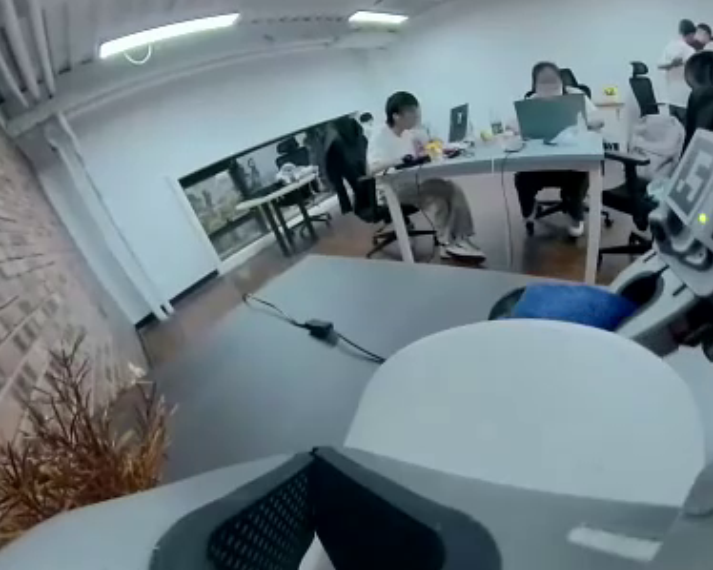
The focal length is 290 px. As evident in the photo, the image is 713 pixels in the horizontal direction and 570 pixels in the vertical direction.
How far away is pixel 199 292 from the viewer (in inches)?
127.04

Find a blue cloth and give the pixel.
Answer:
(565, 302)

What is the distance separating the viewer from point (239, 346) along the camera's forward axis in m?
0.566

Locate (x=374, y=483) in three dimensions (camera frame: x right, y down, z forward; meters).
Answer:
(0.007, 0.059, 0.076)

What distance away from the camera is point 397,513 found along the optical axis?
0.209 feet

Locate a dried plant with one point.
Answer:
(60, 452)

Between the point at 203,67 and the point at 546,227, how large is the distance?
3.707 meters

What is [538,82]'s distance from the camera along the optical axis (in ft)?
4.911

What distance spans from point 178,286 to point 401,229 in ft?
9.095

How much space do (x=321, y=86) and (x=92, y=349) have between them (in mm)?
4733

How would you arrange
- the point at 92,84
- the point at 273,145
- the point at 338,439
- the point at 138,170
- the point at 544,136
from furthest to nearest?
the point at 273,145 → the point at 138,170 → the point at 92,84 → the point at 544,136 → the point at 338,439

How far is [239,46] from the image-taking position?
2614mm

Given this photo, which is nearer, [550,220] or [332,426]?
[332,426]

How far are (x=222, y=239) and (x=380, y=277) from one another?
136.62 inches

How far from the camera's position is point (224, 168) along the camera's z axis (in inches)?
133.45

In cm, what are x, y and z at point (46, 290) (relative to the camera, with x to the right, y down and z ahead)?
(-120.4, 0.1, 74.2)

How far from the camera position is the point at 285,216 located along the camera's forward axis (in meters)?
3.721

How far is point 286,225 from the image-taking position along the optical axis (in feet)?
11.607

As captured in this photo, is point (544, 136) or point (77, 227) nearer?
point (544, 136)
